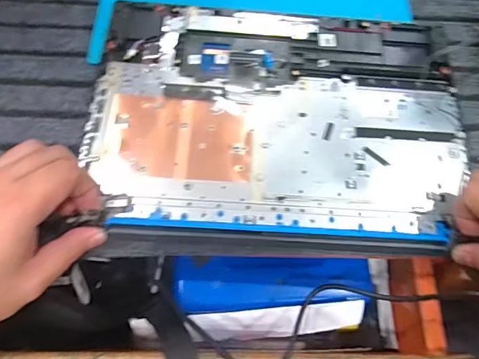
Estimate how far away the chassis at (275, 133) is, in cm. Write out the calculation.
Edges: (80, 141), (467, 138)
Real size: about 36.7 cm
Size in the image = sqrt((467 - 80)^2 + (141 - 138)^2) = 387 px
Focal length: about 410 px
Distance = focal length * real size / size in the image = 410 * 36.7 / 387 = 38.9 cm
